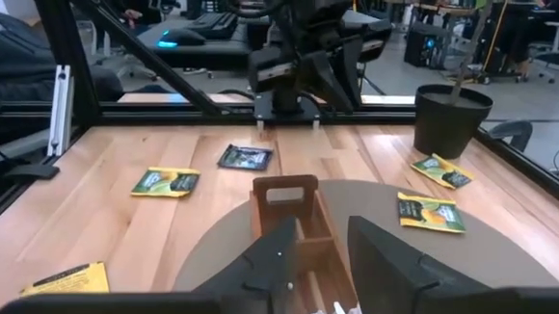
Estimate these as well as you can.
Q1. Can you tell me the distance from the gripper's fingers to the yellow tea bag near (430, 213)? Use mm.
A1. Estimated at 328 mm.

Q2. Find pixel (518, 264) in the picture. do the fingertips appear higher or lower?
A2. In the picture, the fingertips appear higher than pixel (518, 264).

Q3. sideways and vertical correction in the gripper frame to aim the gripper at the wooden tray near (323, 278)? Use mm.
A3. The alignment correction needed for the wooden tray near (323, 278) in the gripper's frame is 15 mm to the right and 139 mm down.

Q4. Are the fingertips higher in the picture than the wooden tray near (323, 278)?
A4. Yes.

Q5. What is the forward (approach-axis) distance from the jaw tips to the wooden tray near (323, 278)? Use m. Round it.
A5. 0.15 m ahead.

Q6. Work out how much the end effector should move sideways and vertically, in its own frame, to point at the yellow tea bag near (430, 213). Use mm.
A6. Go 158 mm to the right and 128 mm down.

